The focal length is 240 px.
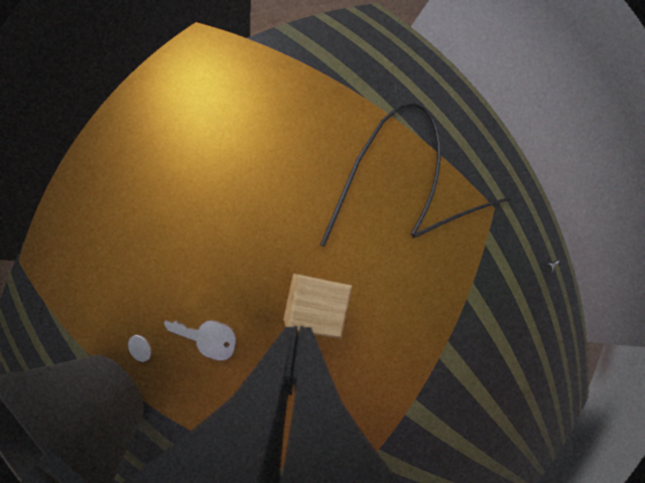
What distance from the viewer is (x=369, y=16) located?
19.2cm

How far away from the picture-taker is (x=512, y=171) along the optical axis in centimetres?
20.8

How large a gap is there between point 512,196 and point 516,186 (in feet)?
0.066

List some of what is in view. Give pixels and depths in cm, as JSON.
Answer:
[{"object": "coin", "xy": [139, 348], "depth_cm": 11.2}, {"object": "key", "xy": [208, 337], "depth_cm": 12.3}, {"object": "cube", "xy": [317, 305], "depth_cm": 11.5}]

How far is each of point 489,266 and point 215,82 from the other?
277 mm

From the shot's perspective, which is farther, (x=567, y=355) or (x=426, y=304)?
(x=567, y=355)

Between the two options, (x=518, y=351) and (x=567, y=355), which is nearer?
(x=518, y=351)

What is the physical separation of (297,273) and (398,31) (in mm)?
293

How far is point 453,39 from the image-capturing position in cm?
30.1

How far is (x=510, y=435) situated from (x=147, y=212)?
466 millimetres

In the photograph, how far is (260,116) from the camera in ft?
0.487

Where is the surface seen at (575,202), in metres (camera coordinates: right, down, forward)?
(0.549, -0.084, 0.307)

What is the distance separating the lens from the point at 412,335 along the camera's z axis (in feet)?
0.509

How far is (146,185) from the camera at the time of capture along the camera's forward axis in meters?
0.126

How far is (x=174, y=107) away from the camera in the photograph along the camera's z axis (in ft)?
0.442

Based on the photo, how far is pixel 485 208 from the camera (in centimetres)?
18.6

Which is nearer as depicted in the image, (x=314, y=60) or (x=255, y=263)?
(x=255, y=263)

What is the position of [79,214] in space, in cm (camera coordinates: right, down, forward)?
(-17.7, -1.9, 11.0)
